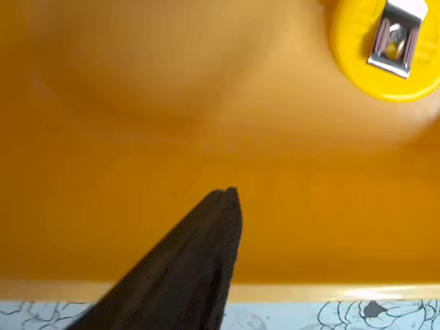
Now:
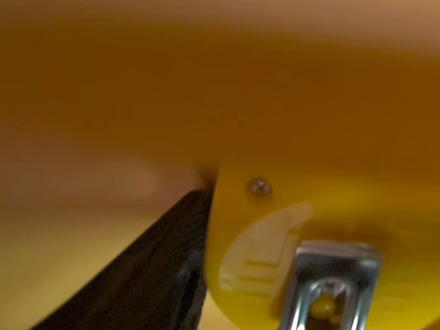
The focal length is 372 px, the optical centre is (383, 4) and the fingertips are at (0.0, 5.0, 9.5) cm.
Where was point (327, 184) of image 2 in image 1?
out of view
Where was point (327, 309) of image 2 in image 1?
[394, 50]
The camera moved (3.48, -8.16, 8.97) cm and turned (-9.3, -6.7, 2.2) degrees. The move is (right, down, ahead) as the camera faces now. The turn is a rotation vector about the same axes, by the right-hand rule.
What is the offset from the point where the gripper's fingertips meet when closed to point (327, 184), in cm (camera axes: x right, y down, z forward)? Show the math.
In image 1: out of view, so can't triangulate
Estimated depth ≈ 7.8 cm
Right of the camera ≈ -1.2 cm
Down from the camera ≈ 3.5 cm
Offset = (right, down, depth) − fingertips = (-1.2, 3.5, 7.8) − (0.0, 5.0, 9.5) = (-1.2, -1.5, -1.7) cm
Would the fingertips close on that exact spot? no
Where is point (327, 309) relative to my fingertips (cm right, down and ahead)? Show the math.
In image 1: (394, 50)
Lens distortion: small
Corrected for the turn = (394, 50) rotated by (9.3, 6.7, -2.2) degrees = (438, -12)
Shift in y = -12 − 309 = -321 px
Pixels from centre = -12 − 4 = -16 px
Depth = (focal length × move down − pixels from centre × move ahead) ÷ shift = (372 × (-8.16) − (-16) × 8.97) ÷ (-321) = (-3035.52 − (-143.52)) ÷ (-321) = -2892 ÷ (-321) = 9.0 cm
Right of the camera ≈ -1.3 cm
Down from the camera ≈ 6.9 cm
Offset = (right, down, depth) − fingertips = (-1.3, 6.9, 9.0) − (0.0, 5.0, 9.5) = (-1.3, 1.9, -0.5) cm
Would the fingertips close on that exact spot? maybe
